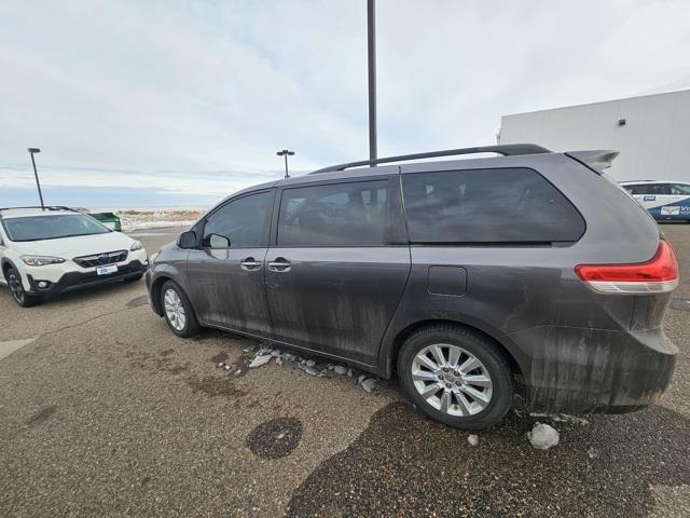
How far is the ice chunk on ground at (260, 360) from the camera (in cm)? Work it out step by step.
Edge pixels: (249, 364), (271, 358)
Real size: about 23.3 cm
Size in the image = sqrt((271 - 249)^2 + (364 - 358)^2) = 23 px
Focal length: about 300 px
Distance from the camera = focal length * real size / size in the image = 300 * 23.3 / 23 = 303.9 cm
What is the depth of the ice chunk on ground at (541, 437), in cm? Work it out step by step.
Edge pixels: (527, 436), (559, 436)
Real size: about 20.3 cm
Size in the image = 559 - 527 = 32 px
Distance from the camera = focal length * real size / size in the image = 300 * 20.3 / 32 = 190.3 cm
